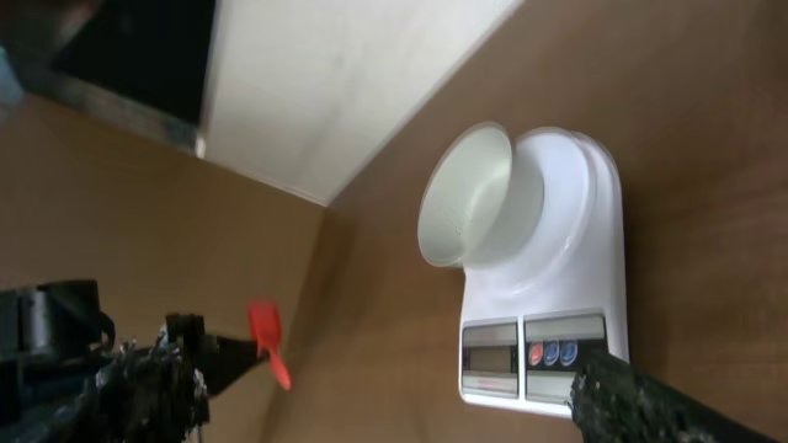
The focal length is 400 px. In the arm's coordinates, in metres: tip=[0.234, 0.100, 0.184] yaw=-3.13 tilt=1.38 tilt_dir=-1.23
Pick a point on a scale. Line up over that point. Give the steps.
Scale: at (539, 256)
Going straight down, the gripper lands: below the image
Offset right in the image: about -0.060 m
Offset up in the image: about 0.142 m
Image right, in the arm's axes = (cos(yaw), sin(yaw)) = (cos(-3.13), sin(-3.13)) = (-1.000, -0.012)
Image up, in the arm's axes = (-sin(yaw), cos(yaw)) = (0.012, -1.000)
Move = offset right * image right + offset up * image up = -0.060 * (-1.000, -0.012) + 0.142 * (0.012, -1.000) = (0.062, -0.141) m
New position = tip + move = (0.234, 0.100) + (0.062, -0.141) = (0.296, -0.041) m
Distance to move = sqrt(0.062^2 + (-0.141)^2) = 0.154 m
Lined up to begin with (within 0.02 m)? 0.154 >= 0.02, so no
